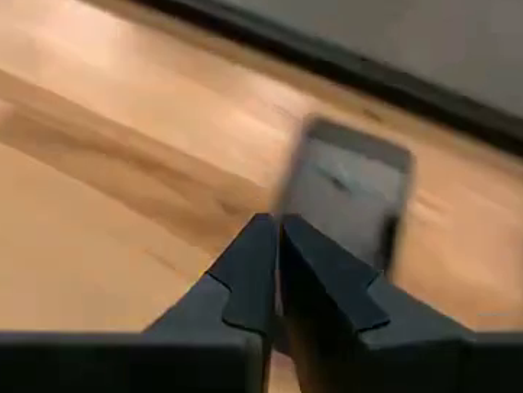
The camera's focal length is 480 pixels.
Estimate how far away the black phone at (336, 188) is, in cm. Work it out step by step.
Real size: about 7.3 cm
Opposite edges: (287, 171), (402, 211)
Size in pixels = sqrt((402 - 287)^2 + (211 - 171)^2) = 122 px
Depth = focal length * real size / size in pixels = 480 * 7.3 / 122 = 28.7 cm
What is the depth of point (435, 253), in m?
0.27
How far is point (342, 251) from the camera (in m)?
0.09
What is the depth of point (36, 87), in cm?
30.0
